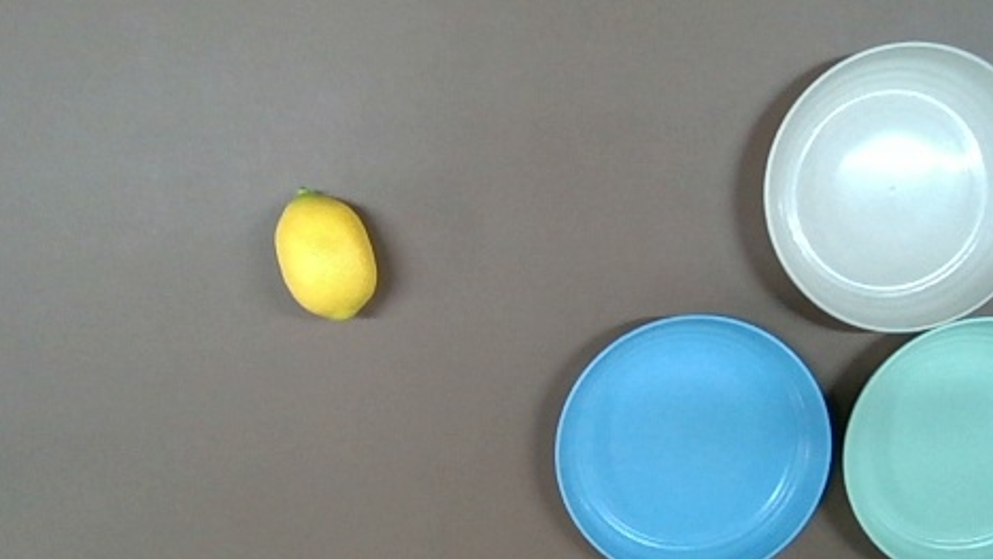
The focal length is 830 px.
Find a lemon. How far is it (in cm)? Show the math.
Pixel: (322, 245)
Edge pixels: (325, 196), (325, 317)
Size in pixels = 317 − 196 = 121 px
Physical size ≈ 8.1 cm
Distance from the camera = focal length × physical size / size in pixels = 830 × 8.1 / 121 = 55.6 cm
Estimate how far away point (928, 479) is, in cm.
60.4
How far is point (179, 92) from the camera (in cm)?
57.5
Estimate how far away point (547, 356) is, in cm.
60.1
